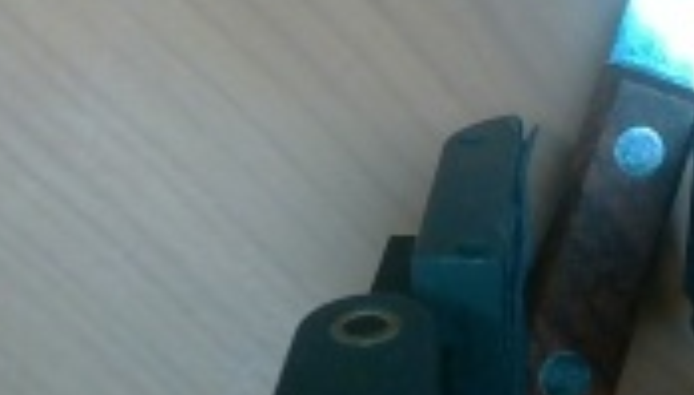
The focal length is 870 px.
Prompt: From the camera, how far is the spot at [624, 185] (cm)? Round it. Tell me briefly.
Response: I'd say 9 centimetres.

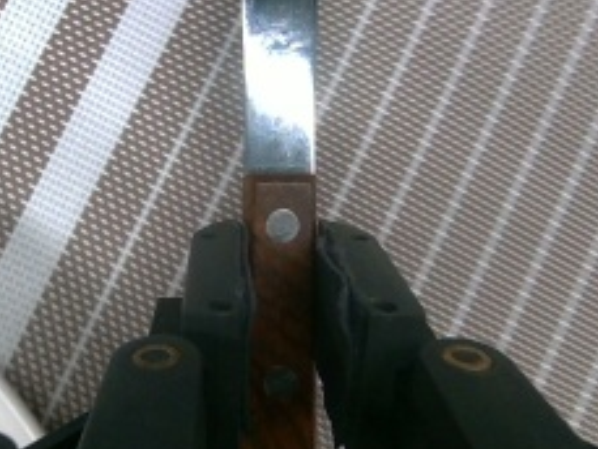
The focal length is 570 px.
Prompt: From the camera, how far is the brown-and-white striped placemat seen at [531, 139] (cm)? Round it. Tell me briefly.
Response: I'd say 15 centimetres.

